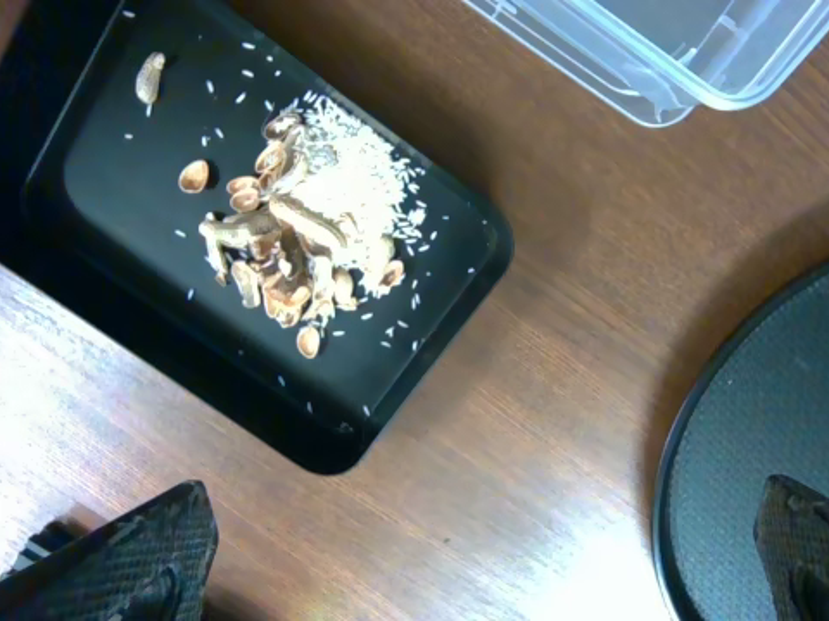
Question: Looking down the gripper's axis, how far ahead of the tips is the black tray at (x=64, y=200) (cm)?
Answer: 25.9 centimetres

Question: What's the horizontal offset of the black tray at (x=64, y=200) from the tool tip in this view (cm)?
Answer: left by 25.8 centimetres

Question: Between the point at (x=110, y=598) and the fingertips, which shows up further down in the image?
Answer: the point at (x=110, y=598)

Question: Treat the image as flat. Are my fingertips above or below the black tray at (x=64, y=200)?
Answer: below

